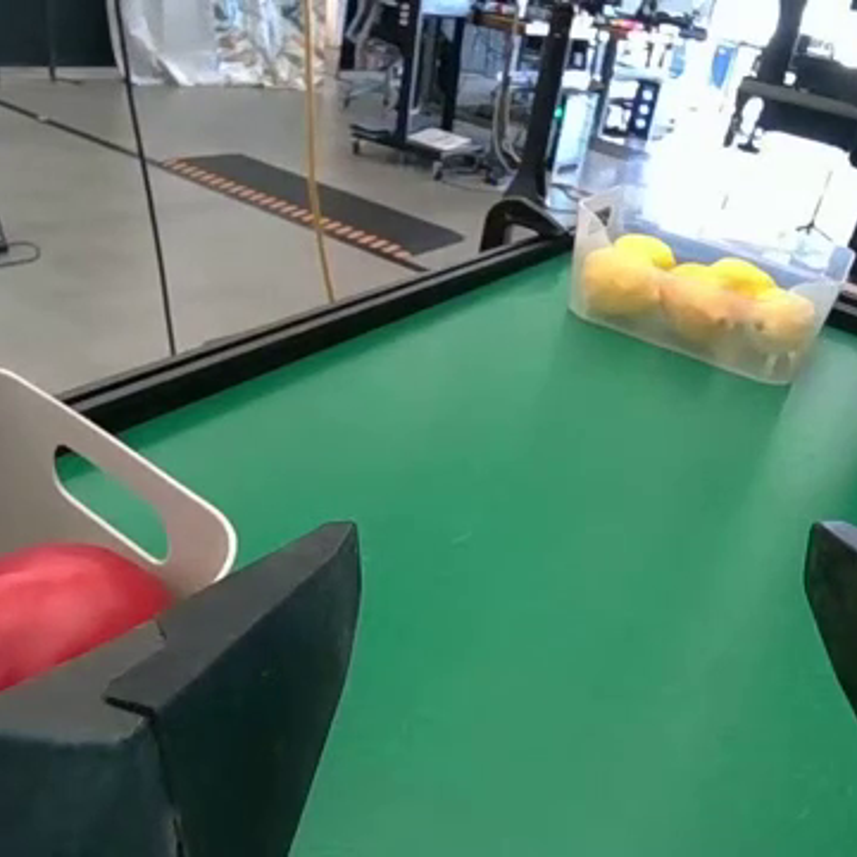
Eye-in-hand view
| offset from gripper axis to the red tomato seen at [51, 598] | 12 cm to the left / 4 cm down |
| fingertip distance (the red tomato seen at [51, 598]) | 14 cm |
